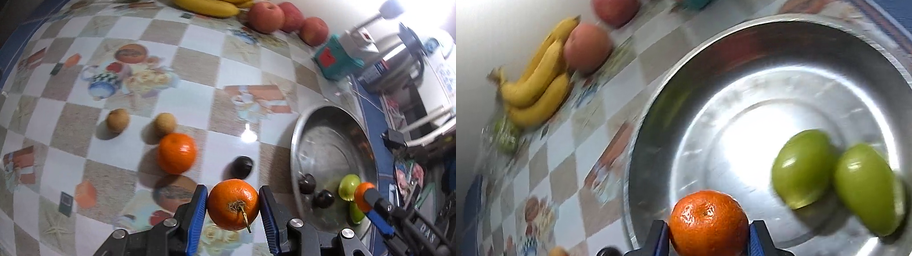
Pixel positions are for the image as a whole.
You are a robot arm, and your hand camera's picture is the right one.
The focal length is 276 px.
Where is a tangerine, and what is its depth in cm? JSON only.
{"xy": [709, 229], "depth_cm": 10.7}
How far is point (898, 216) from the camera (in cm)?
12.2
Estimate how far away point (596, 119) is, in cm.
32.9
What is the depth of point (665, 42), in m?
0.307
